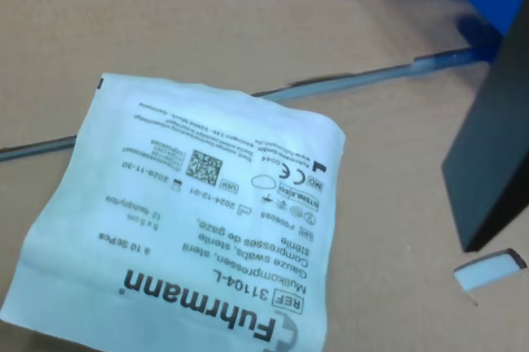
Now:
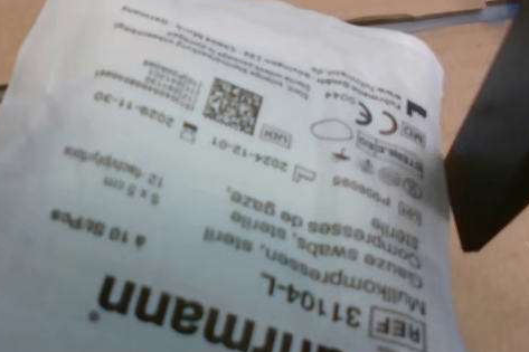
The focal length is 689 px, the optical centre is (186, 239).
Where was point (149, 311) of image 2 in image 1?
[151, 289]
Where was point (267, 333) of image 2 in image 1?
[215, 302]
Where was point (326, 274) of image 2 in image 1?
[251, 270]
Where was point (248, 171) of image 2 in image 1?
[211, 209]
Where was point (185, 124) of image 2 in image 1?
[174, 180]
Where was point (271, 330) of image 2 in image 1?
[216, 301]
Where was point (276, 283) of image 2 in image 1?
[221, 275]
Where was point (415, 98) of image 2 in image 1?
[319, 159]
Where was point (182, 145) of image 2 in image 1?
[173, 194]
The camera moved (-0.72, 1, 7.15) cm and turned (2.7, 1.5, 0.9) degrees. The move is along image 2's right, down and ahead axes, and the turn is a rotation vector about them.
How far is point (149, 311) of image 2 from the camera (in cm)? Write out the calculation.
Match in image 1: (151, 289)
Lens distortion: small
With the camera's turn undone = (151, 289) rotated by (-2.7, -1.5, -0.9) degrees = (134, 323)
Shift in x = 134 − 149 = -15 px
Pixels from centre = 134 − 186 = -52 px
Depth = (focal length × move right − pixels from centre × move ahead) ÷ shift = (689 × (-0.72) − (-52) × 7.15) ÷ (-15) = (-496.08 − (-371.8)) ÷ (-15) = -124.28 ÷ (-15) = 8.3 cm
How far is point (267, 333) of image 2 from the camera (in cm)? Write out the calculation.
Match in image 1: (215, 302)
Lens distortion: small
With the camera's turn undone = (215, 302) rotated by (-2.7, -1.5, -0.9) degrees = (198, 335)
Shift in x = 198 − 267 = -69 px
Pixels from centre = 198 − 186 = 12 px
Depth = (focal length × move right − pixels from centre × move ahead) ÷ shift = (689 × (-0.72) − 12 × 7.15) ÷ (-69) = (-496.08 − 85.8) ÷ (-69) = -581.88 ÷ (-69) = 8.4 cm
